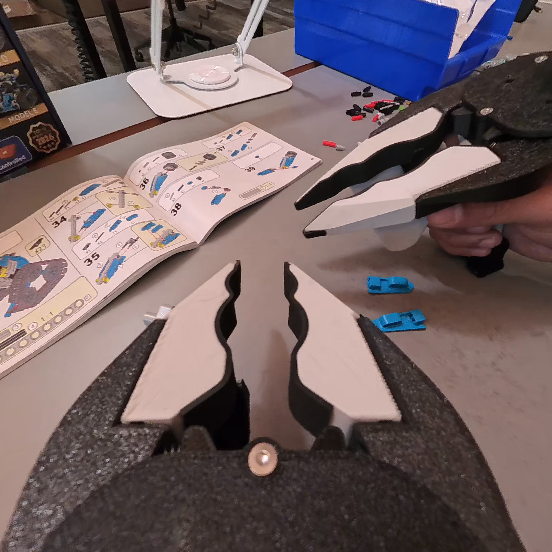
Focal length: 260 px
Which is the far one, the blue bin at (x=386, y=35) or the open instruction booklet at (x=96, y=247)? The blue bin
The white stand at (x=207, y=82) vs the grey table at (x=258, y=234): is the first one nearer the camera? No
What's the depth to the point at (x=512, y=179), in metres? 0.127 metres
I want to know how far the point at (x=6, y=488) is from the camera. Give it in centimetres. 12.7 centimetres
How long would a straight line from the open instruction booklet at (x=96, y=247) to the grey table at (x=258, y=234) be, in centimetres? 13.6 centimetres
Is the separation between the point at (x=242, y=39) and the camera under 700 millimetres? Yes
